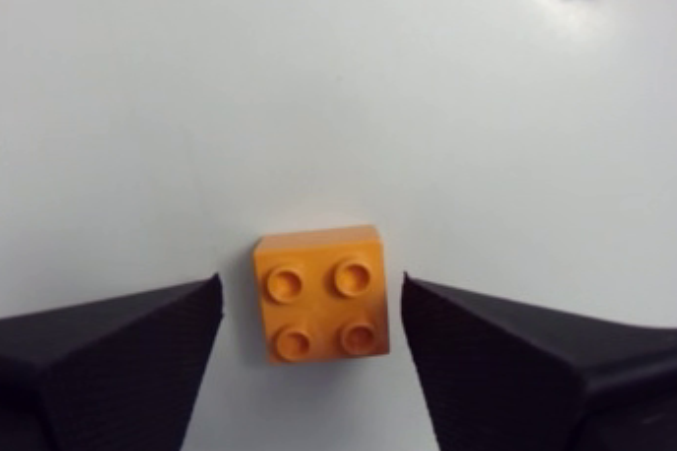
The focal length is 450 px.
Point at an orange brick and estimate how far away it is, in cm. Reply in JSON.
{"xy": [323, 294], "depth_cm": 10.0}
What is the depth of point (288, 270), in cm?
10.0
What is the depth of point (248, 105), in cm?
12.3
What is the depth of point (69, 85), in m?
0.124
